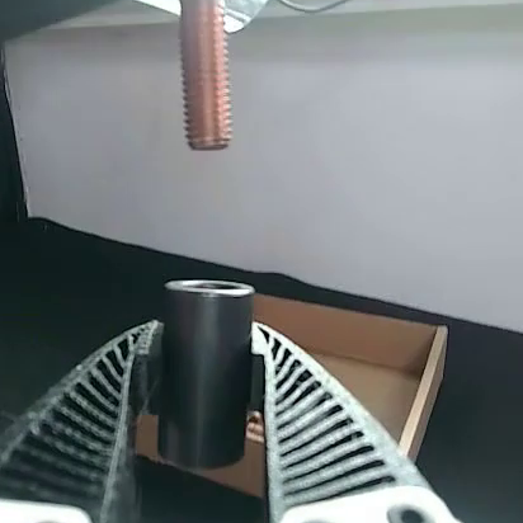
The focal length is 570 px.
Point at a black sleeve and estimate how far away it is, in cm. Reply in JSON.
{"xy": [210, 375], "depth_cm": 12.5}
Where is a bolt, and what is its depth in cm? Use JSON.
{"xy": [202, 64], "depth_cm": 11.9}
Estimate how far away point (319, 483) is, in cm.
8.6
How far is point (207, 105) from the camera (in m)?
0.119
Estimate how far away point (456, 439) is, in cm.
33.6
